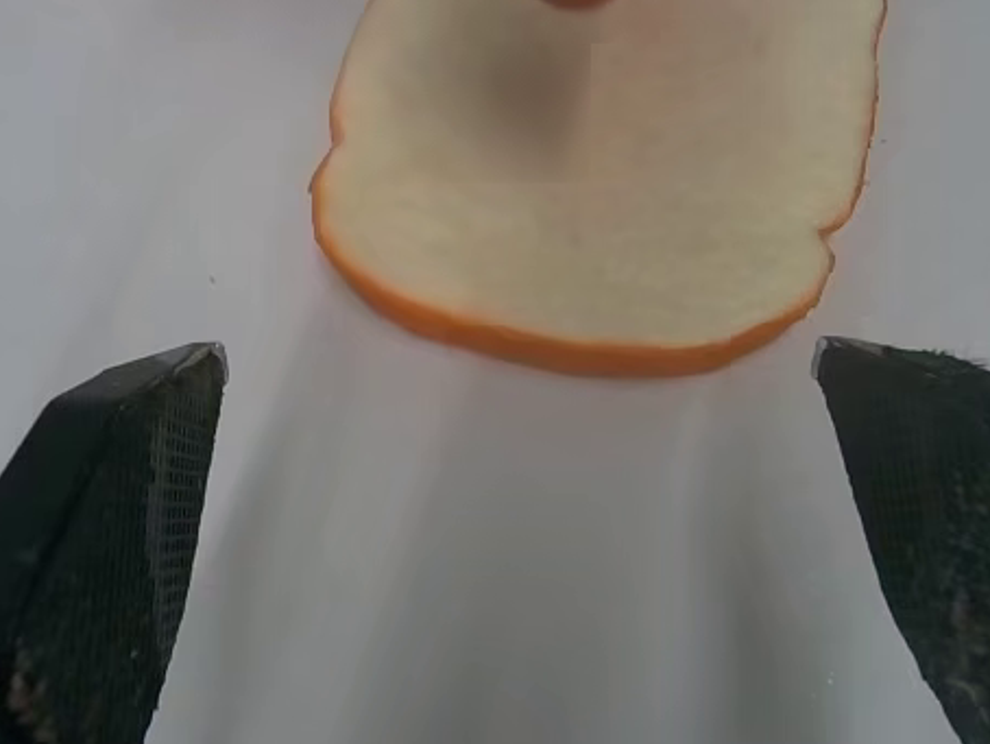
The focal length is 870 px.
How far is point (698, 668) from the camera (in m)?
0.131
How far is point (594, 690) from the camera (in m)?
0.132
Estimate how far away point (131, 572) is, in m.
0.073
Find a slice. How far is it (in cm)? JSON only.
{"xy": [609, 190], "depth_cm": 15.7}
